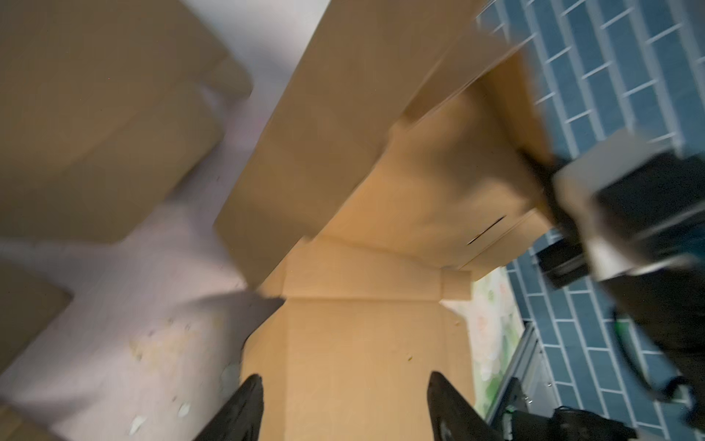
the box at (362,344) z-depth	259 mm
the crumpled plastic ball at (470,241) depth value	can't see any crumpled plastic ball
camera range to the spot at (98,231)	149 mm
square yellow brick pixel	not found
